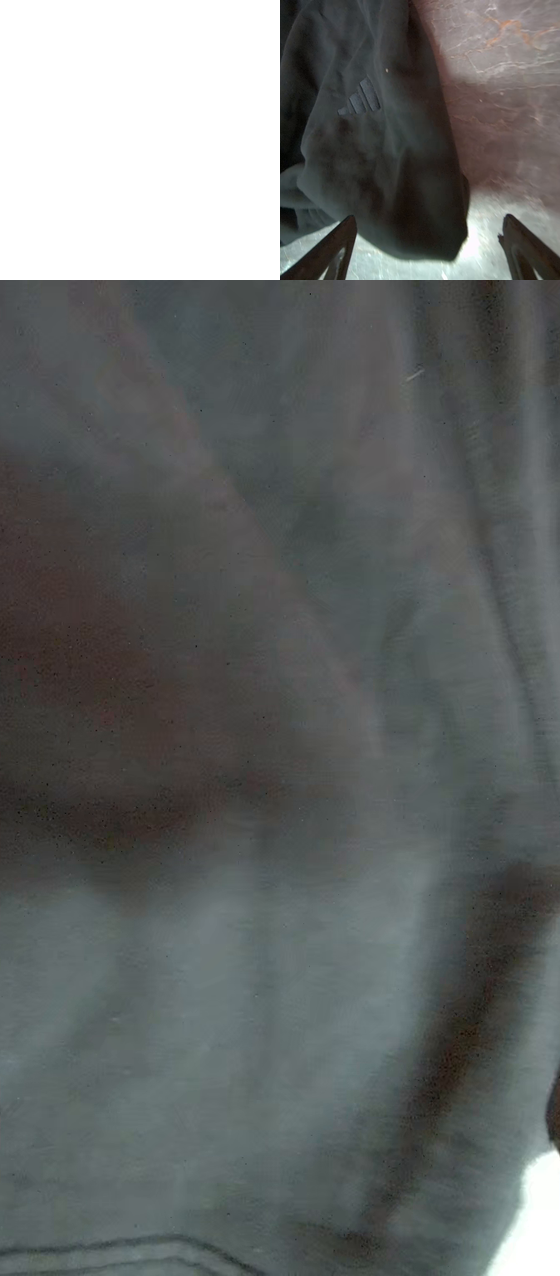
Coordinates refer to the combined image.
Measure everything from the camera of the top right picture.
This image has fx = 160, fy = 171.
shift to point the fingers at the small logo at x=361, y=99 - Left by 6.4 centimetres, then up by 4.7 centimetres
fingertips to the small logo at x=361, y=99 along approach axis - 9.5 centimetres
